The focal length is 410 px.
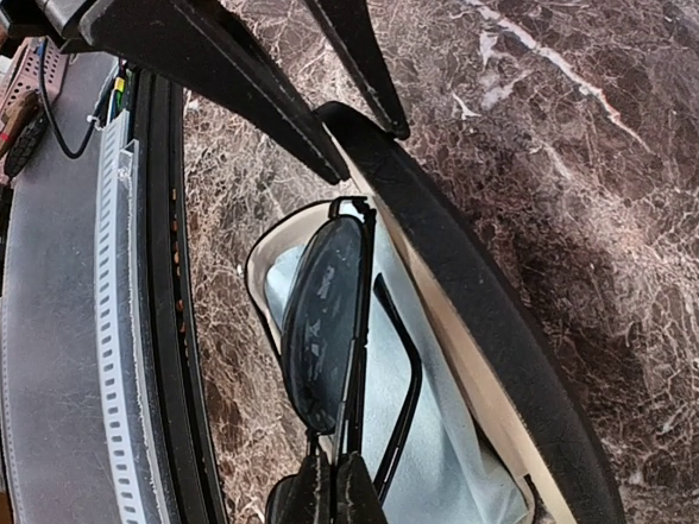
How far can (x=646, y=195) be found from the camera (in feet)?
0.40

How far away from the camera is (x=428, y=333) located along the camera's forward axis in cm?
13.8

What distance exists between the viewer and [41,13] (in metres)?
0.07

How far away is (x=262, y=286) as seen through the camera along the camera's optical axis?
7.30 inches

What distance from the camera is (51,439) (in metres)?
0.31

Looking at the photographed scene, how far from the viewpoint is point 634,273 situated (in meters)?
0.12

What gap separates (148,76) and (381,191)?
0.34m

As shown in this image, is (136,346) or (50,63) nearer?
(136,346)

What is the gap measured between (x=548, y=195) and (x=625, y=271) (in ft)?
0.14

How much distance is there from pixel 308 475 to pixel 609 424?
0.11m

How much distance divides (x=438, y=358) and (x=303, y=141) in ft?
0.28

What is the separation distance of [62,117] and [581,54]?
0.60m

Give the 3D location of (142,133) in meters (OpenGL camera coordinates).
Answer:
(-0.175, 0.110, -0.304)

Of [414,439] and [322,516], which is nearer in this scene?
[322,516]

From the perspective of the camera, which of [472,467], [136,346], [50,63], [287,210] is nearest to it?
[472,467]

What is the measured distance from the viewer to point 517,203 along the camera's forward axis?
148mm

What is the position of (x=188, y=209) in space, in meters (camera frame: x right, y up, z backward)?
(-0.104, 0.034, -0.248)

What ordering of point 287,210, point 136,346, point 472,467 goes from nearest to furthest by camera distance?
point 472,467 < point 287,210 < point 136,346

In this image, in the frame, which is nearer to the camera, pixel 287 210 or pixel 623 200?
pixel 623 200

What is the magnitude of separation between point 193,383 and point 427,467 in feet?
0.47

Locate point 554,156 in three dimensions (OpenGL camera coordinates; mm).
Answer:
(81, 41, -143)

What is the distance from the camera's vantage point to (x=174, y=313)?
238mm

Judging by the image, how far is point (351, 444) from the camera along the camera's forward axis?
3.73 inches
